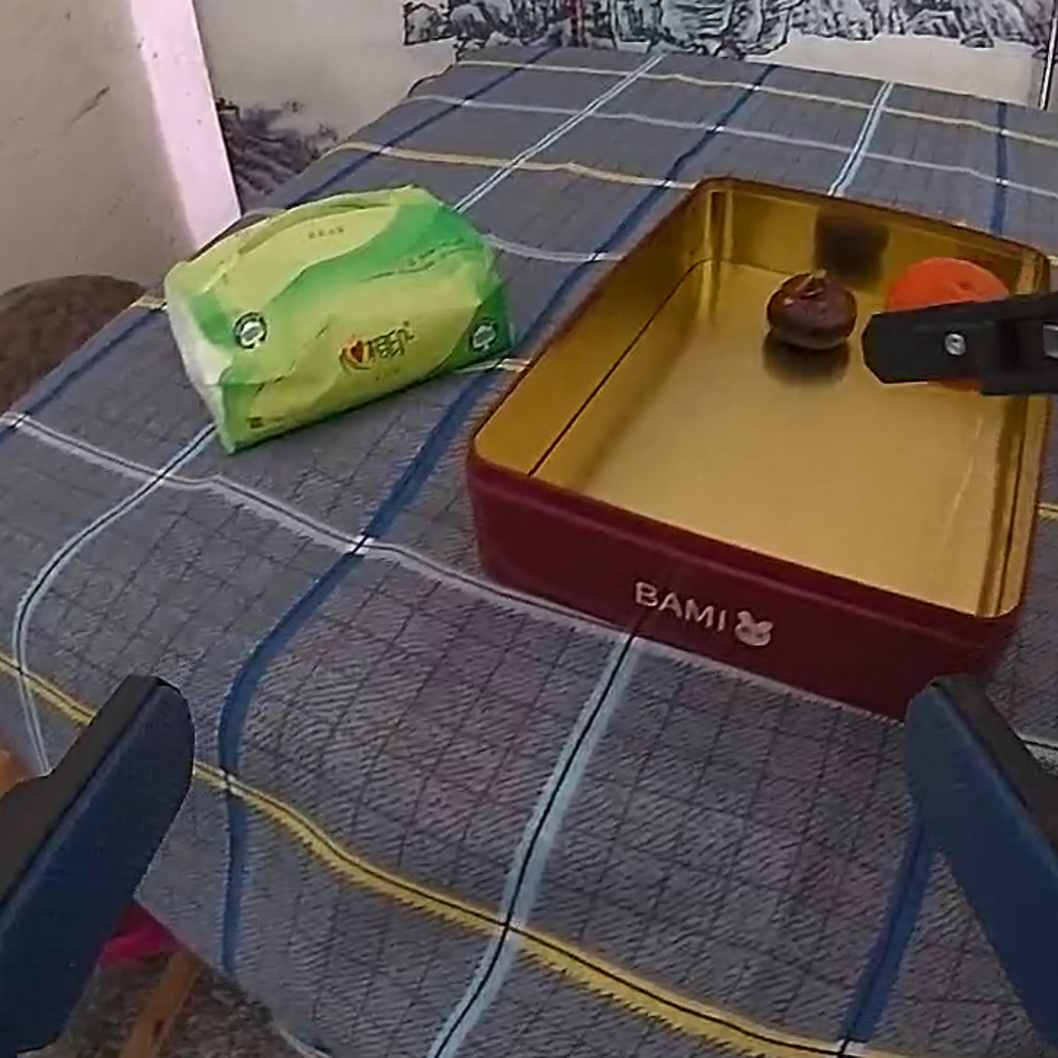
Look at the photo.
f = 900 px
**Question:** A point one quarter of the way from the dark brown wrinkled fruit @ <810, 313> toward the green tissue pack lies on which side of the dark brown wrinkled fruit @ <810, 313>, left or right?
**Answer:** left

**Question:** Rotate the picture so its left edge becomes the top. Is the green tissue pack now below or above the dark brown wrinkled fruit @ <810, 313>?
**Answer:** above

